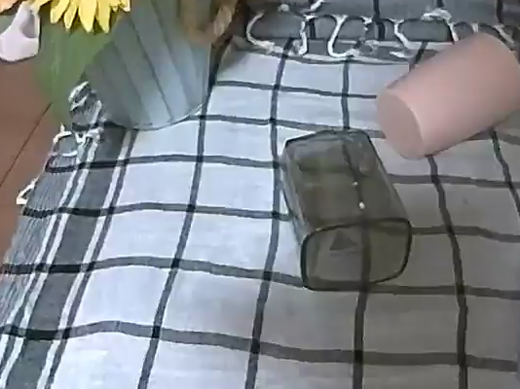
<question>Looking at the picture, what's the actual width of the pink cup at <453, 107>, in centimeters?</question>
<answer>7.0 cm</answer>
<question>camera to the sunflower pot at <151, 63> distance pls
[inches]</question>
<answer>17.4 in</answer>
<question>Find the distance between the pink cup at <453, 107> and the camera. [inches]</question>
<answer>16.3 in</answer>
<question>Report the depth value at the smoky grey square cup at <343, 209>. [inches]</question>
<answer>16.2 in</answer>
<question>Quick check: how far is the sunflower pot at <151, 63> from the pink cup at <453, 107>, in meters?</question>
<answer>0.229 m</answer>
